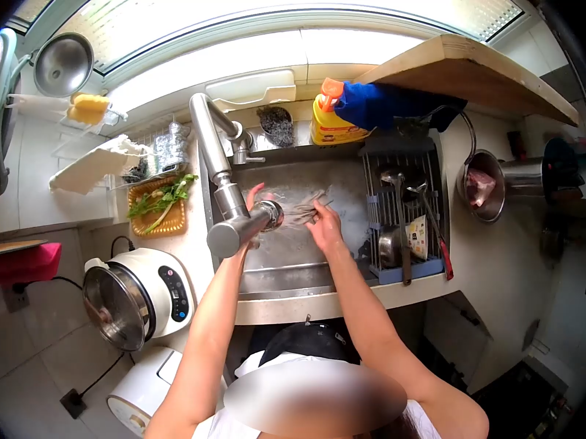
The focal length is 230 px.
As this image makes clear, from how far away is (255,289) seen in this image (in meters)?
0.744

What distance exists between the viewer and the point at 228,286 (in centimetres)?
40.9

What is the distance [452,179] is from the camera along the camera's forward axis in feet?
1.737

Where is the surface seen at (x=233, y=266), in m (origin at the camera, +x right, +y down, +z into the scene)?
(-0.119, 0.094, 0.434)

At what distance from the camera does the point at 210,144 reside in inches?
8.67

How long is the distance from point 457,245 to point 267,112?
642 mm

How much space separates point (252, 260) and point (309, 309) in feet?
1.000

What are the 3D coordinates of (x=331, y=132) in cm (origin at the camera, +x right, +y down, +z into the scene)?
(7.6, -17.2, 41.6)

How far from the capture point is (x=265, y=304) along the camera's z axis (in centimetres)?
56.6

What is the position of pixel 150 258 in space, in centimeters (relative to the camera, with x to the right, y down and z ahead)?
(-38.4, 10.1, 51.4)

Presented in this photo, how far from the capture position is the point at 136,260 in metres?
0.496

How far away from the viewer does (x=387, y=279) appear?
55.6cm

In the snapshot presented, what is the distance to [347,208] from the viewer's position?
74.9cm

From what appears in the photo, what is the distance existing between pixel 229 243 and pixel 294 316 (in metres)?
0.451

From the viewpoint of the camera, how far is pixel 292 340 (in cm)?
47.6
